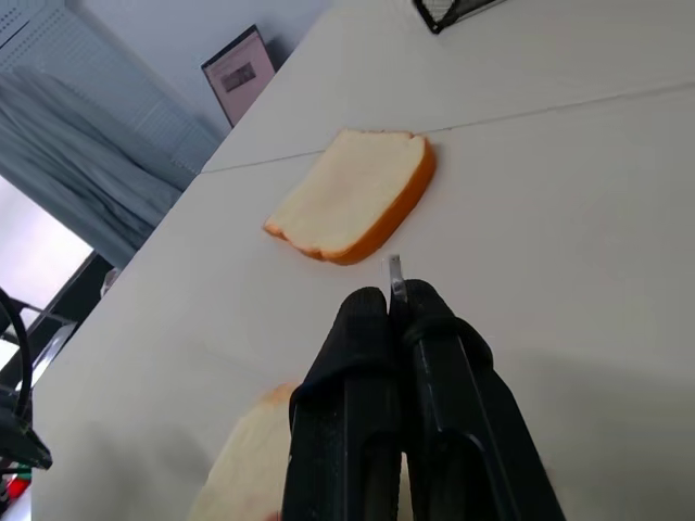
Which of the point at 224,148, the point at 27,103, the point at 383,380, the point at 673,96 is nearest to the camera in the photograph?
the point at 383,380

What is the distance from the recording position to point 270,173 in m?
0.454

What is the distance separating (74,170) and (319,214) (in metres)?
1.245

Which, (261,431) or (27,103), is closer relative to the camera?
(261,431)

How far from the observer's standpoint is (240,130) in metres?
0.657

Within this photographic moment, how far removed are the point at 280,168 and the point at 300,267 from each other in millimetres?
179

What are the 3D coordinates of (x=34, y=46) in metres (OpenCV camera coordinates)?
(-0.864, -0.602, 1.193)

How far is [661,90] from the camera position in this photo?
0.183 meters

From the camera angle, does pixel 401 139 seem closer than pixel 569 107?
No

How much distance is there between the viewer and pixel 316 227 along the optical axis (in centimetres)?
29.1

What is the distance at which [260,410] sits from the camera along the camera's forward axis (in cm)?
21.4

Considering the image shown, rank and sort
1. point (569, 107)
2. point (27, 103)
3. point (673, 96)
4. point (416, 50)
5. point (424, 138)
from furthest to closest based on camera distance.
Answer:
point (27, 103) → point (416, 50) → point (424, 138) → point (569, 107) → point (673, 96)

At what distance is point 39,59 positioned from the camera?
47.32 inches

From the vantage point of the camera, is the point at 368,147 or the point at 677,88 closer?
the point at 677,88

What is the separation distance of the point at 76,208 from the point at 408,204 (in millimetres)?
1302

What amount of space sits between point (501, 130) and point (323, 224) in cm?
12.2

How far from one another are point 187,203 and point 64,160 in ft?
2.877

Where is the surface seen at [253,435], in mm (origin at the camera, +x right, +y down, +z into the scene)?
(-43, 85, 207)

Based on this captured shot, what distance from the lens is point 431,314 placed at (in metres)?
0.073

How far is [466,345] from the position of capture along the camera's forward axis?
0.071 m

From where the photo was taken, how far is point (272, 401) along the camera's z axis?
0.698ft

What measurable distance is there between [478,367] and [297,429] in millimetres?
30

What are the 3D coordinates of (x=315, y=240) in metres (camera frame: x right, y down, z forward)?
(-0.017, -0.013, 0.281)
